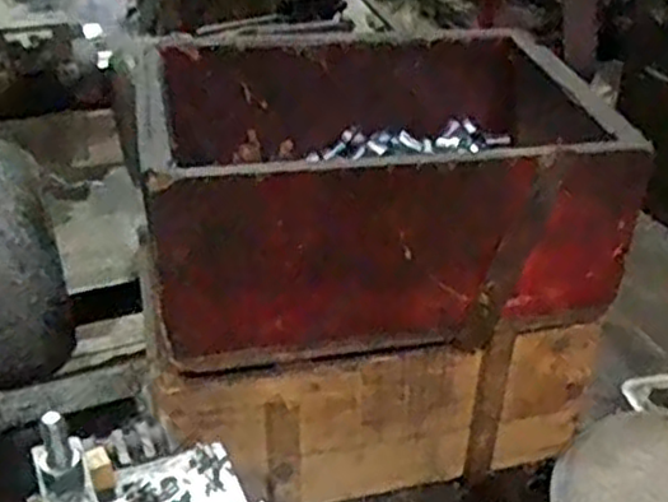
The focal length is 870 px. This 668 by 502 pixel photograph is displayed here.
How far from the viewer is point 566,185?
0.596 m

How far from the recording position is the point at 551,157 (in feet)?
1.924

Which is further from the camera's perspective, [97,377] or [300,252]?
[97,377]

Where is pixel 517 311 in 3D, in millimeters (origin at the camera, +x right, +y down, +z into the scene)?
(139, 46, 656)

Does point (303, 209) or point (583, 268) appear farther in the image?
point (583, 268)

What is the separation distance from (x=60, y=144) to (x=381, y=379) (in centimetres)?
111.2

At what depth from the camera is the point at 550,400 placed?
731 mm

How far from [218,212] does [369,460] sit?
0.872 ft

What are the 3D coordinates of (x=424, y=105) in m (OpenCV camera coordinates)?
(0.085, -0.137, 0.821)

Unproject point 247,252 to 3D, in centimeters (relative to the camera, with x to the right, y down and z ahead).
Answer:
(-5.6, 0.1, 57.0)

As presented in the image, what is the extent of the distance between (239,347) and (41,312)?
0.149 metres

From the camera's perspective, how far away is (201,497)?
49.5cm

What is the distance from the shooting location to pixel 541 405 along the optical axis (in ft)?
2.395

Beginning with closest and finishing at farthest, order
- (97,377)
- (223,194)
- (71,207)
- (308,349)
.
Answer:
1. (223,194)
2. (308,349)
3. (97,377)
4. (71,207)

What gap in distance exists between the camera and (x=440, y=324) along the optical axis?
646 millimetres

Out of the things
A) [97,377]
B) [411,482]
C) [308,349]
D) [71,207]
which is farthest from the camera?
[71,207]

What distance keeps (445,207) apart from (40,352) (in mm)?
316

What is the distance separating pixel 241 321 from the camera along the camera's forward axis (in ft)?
1.965

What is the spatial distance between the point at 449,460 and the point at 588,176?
0.913 feet

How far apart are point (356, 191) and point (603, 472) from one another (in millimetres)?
251

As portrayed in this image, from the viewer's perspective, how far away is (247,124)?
2.604ft

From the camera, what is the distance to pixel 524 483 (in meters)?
0.758
